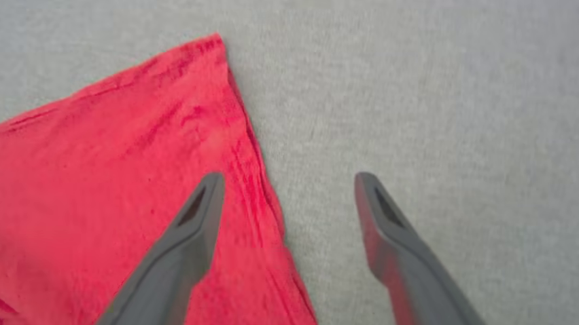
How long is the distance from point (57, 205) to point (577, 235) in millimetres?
341

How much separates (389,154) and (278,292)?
11.4 centimetres

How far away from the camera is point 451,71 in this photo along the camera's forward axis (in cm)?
24.0

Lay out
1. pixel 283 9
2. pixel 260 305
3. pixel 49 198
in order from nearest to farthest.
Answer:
1. pixel 260 305
2. pixel 49 198
3. pixel 283 9

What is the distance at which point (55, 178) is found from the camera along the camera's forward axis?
23.6 cm

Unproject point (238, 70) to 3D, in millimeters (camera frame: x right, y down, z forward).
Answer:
(-39, -71, 254)

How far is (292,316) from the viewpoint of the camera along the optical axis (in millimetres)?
193

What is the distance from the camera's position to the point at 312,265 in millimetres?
203

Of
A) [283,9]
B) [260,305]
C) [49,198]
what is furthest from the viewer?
[283,9]

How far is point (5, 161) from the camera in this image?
24.6cm

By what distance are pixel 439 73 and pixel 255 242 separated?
17.7 cm

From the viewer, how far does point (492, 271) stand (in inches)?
7.63

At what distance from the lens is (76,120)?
249 mm

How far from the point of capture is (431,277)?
0.069 metres

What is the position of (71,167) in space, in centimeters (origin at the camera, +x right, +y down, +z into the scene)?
(-16.1, 0.3, 23.8)

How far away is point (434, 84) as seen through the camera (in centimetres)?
23.7

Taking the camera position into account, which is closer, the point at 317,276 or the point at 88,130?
the point at 317,276

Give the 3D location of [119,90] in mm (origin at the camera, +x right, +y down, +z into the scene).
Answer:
(-134, -57, 256)

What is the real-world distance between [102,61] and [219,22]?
0.102 m

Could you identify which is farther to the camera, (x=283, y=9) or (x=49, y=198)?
(x=283, y=9)

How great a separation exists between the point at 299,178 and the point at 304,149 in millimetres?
21

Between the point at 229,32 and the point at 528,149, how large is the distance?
0.235 metres
